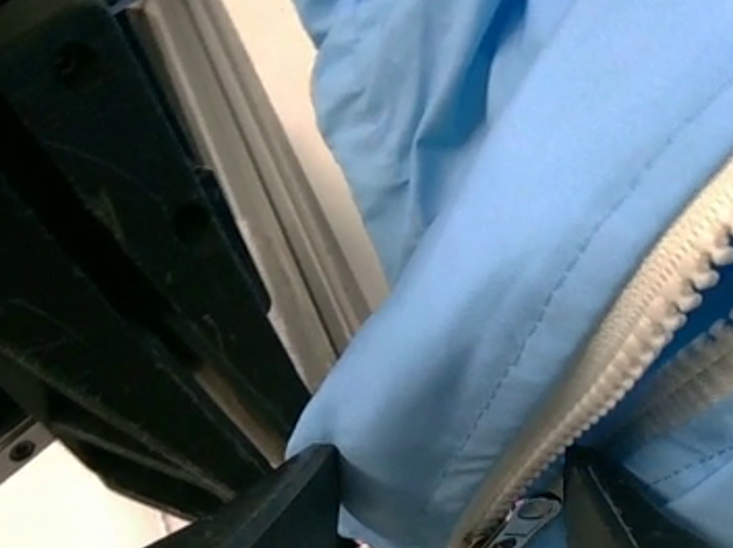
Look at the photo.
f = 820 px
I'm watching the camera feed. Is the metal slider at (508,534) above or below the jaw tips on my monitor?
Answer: In the picture, the metal slider at (508,534) is below the jaw tips.
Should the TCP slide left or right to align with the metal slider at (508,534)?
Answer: Right for the metal slider at (508,534).
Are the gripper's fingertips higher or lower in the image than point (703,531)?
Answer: The gripper's fingertips are higher in the image.
